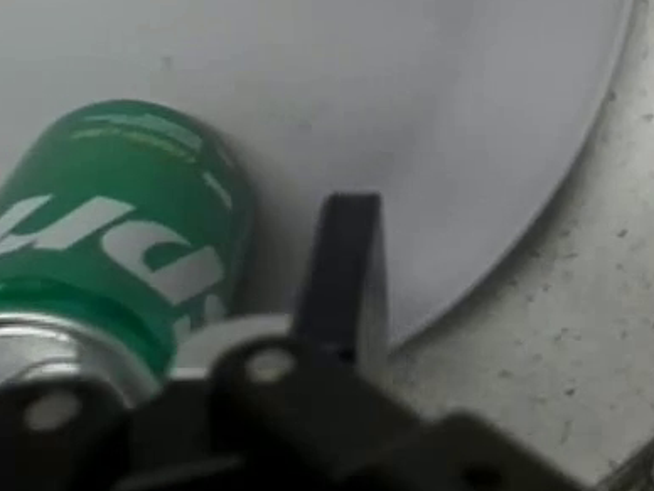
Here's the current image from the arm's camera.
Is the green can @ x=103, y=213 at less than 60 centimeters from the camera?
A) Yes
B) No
A)
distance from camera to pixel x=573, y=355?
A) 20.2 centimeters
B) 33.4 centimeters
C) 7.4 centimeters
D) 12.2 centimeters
B)
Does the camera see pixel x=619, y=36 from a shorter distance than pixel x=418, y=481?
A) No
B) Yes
A)
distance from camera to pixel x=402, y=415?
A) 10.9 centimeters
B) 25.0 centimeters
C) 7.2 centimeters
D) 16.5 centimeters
A)
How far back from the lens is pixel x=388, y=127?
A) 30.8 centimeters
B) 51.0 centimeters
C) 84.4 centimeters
A)
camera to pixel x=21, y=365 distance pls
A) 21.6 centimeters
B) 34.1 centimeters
A)
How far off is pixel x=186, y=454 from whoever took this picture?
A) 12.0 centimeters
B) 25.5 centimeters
A)
